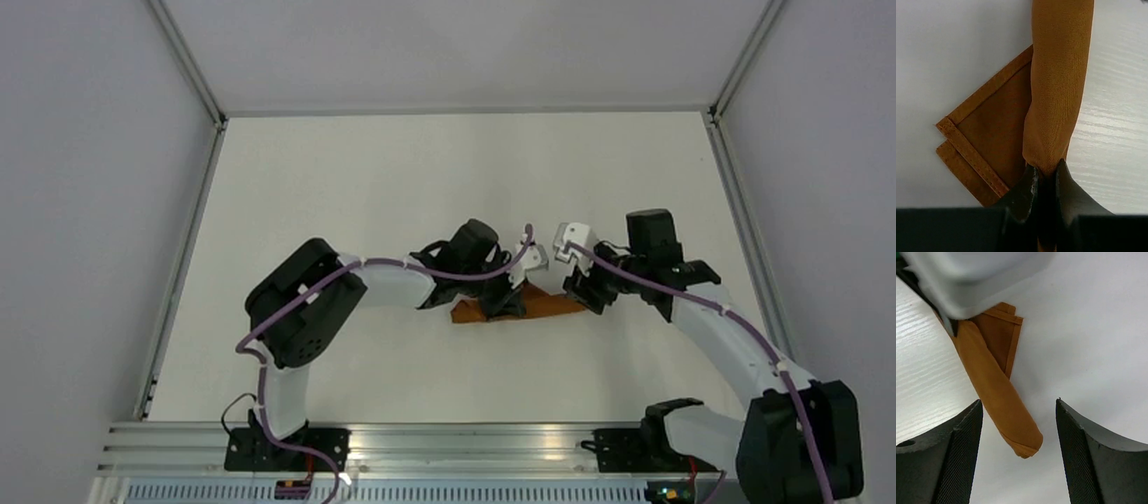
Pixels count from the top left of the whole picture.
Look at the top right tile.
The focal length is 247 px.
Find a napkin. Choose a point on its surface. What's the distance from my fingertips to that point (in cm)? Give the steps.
Where the fingertips would meet: pixel (1047, 165), depth ≈ 14.9 cm
Napkin: pixel (1059, 76), depth ≈ 13.3 cm
Forward = object depth - fingertip depth = 13.3 - 14.9 = -1.6 cm
Right of the fingertips ≈ 0.7 cm
Down from the fingertips ≈ -5.0 cm
Distance = √(forward² + right² + down²) = √((-1.6)² + 0.7² + (-5.0)²) = 5.3 cm
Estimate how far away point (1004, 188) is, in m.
0.15
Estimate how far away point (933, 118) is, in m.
0.15
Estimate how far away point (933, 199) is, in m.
0.14
